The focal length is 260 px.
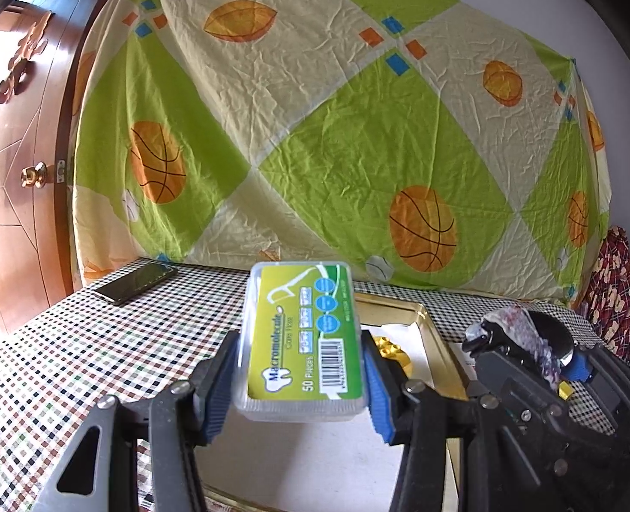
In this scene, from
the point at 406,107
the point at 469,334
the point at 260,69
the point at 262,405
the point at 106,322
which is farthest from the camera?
the point at 406,107

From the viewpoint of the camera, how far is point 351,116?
1.296 ft

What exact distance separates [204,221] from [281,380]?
1.395ft

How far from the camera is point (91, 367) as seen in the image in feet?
0.57

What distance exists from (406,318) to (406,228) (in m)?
0.18

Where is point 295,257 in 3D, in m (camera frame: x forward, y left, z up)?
(0.496, 0.038, -0.003)

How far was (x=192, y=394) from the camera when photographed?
2.69 inches

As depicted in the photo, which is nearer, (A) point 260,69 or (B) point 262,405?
(B) point 262,405

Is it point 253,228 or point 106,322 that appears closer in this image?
point 106,322

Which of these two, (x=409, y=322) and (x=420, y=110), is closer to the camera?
(x=409, y=322)

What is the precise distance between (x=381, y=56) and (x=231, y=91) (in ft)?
0.91

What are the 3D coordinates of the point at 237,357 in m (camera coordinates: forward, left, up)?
(0.096, 0.031, -0.040)

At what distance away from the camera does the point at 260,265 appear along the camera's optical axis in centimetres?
13.2

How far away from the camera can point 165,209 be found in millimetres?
422

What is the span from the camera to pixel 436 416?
60 millimetres

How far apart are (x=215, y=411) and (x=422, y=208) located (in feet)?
1.51

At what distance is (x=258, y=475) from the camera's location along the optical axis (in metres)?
0.12

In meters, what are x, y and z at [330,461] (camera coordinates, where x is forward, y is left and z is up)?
(0.143, -0.013, -0.145)

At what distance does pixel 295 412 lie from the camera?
8.1 centimetres

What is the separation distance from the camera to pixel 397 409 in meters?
0.07

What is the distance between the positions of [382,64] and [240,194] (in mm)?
360

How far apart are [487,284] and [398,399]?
0.56 metres

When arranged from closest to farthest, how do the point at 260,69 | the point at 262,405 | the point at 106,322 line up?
the point at 262,405, the point at 106,322, the point at 260,69
